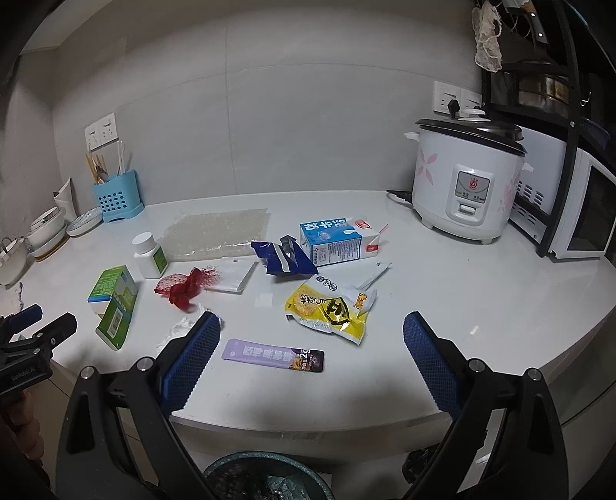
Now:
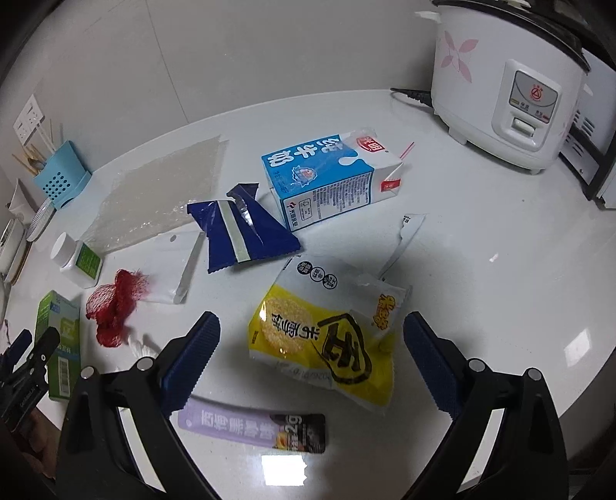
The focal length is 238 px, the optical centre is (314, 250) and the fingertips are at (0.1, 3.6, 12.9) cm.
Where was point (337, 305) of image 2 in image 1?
[336, 295]
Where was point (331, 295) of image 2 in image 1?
[333, 292]
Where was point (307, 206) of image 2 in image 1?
[323, 252]
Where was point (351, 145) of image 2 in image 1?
[351, 224]
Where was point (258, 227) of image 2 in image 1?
[297, 257]
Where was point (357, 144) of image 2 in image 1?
[354, 224]
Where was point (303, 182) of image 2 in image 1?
[323, 239]
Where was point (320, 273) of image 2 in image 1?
[328, 282]
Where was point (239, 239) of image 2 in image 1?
[285, 262]
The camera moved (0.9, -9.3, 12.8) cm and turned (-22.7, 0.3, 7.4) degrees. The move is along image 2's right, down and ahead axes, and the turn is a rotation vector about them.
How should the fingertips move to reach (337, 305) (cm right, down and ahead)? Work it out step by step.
Same point in image 1: (336, 295)
Lens distortion: small
Without the rotation = (336, 295) rotated by (22.7, -0.3, -7.4) degrees = (334, 197)
Disparity in y = 197 - 305 = -108 px
Pixels from centre = 197 - 250 = -53 px
Depth = (focal length · move down - pixels from centre · move ahead) / disparity = (238 · (-9.3) - (-53) · 12.8) / (-108) = (-2213.4 - (-678.4)) / (-108) = -1535 / (-108) = 14.2 cm
Right of the camera = (x - centre x) · depth / focal length = (337 - 314) · 14.2 / 238 = 1.4 cm
Down from the camera = (y - centre y) · depth / focal length = (305 - 250) · 14.2 / 238 = 3.3 cm
From the fingertips = (right, down, depth) - fingertips = (1.4, 3.3, 14.2) - (0.1, 3.6, 12.9) = (1.3, -0.3, 1.3) cm
Is that point where the fingertips would close? maybe
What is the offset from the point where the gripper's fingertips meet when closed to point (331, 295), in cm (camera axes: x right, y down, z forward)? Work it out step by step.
Same point in image 1: (333, 292)
Lens distortion: small
Without the rotation = (333, 292) rotated by (22.7, -0.3, -7.4) degrees = (331, 194)
Disparity in y = 194 - 295 = -101 px
Pixels from centre = 194 - 250 = -56 px
Depth = (focal length · move down - pixels from centre · move ahead) / disparity = (238 · (-9.3) - (-56) · 12.8) / (-101) = (-2213.4 - (-716.8)) / (-101) = -1496.6 / (-101) = 14.8 cm
Right of the camera = (x - centre x) · depth / focal length = (331 - 314) · 14.8 / 238 = 1.1 cm
Down from the camera = (y - centre y) · depth / focal length = (295 - 250) · 14.8 / 238 = 2.8 cm
From the fingertips = (right, down, depth) - fingertips = (1.1, 2.8, 14.8) - (0.1, 3.6, 12.9) = (1.0, -0.8, 1.9) cm
Is that point where the fingertips would close? no
